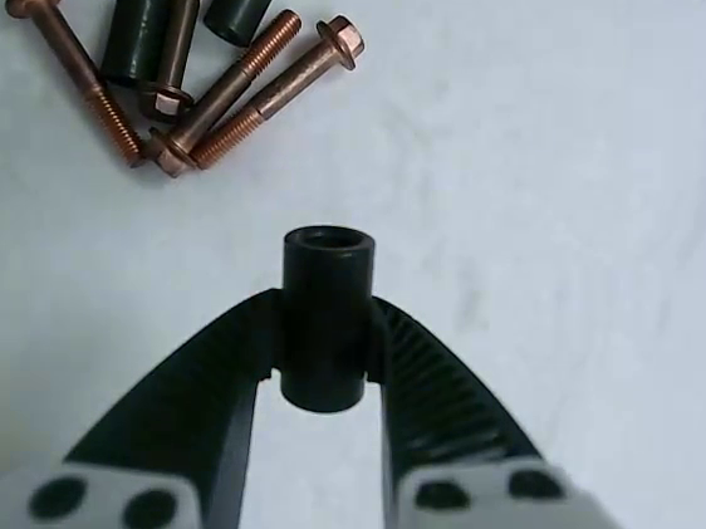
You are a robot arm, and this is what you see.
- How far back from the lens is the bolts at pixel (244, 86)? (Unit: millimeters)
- The bolts at pixel (244, 86) sits about 203mm away.
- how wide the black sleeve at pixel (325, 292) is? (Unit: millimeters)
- Somewhere near 22mm.
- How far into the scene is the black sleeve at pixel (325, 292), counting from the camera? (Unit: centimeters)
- Close to 12.4cm.
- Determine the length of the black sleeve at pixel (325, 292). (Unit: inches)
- Best guess, 1.7in.
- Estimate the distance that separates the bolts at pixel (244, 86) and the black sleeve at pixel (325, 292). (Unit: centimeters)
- Just about 10.7cm.
